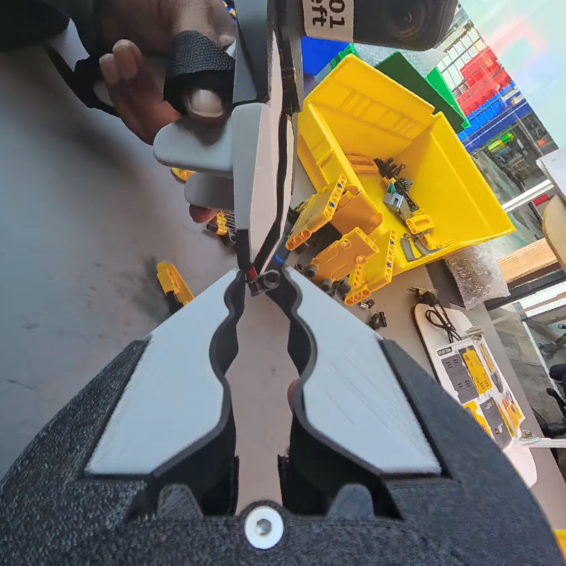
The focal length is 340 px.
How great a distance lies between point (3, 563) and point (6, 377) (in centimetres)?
12.1

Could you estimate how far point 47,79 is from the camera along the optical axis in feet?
0.748

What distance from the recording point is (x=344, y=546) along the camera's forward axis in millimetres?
48

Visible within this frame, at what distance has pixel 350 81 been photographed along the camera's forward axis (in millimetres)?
376

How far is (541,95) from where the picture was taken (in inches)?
153.84

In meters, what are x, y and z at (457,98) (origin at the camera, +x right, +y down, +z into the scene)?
(2.231, -2.360, 4.713)

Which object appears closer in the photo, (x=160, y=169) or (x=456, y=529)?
(x=456, y=529)

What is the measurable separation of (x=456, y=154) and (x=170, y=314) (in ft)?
1.696

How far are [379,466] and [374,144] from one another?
0.525 metres

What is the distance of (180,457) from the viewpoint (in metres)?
0.062

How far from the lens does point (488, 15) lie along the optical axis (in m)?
4.425

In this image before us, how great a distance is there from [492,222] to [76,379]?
0.564 m

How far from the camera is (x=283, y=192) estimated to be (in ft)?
0.575

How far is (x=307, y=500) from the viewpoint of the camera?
187 millimetres

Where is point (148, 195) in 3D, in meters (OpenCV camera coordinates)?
(-0.094, -0.060, 0.238)

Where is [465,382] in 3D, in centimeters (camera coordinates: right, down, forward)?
(21.0, 11.6, 40.0)

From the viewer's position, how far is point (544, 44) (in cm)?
395.9

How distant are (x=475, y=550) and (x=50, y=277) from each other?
19.5cm

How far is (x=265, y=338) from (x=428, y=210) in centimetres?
43.9
